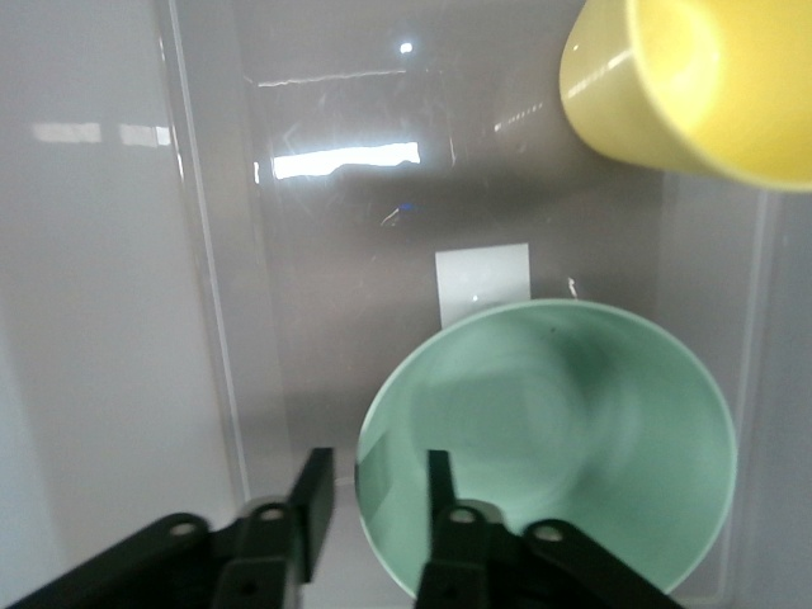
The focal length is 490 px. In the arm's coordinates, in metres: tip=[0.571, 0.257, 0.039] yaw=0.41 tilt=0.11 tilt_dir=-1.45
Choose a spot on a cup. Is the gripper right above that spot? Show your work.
Cup: at (571, 411)
Where the gripper would land: (380, 487)
Offset right in the picture ≈ 0.076 m
Offset up in the picture ≈ 0.012 m
Picture right, in the arm's axes = (cos(yaw), sin(yaw)) = (cos(0.41), sin(0.41)) = (0.917, 0.399)
Picture up, in the arm's axes = (-sin(yaw), cos(yaw)) = (-0.399, 0.917)
Move = offset right × picture right + offset up × picture up = 0.076 × (0.917, 0.399) + 0.012 × (-0.399, 0.917) = (0.065, 0.041) m
Goal = tip + move = (0.571, 0.257) + (0.065, 0.041) = (0.636, 0.298) m
Distance to move = √(0.065² + 0.041²) = 0.077 m
Lined up (within 0.02 m)? 0.077 ≥ 0.02, so no
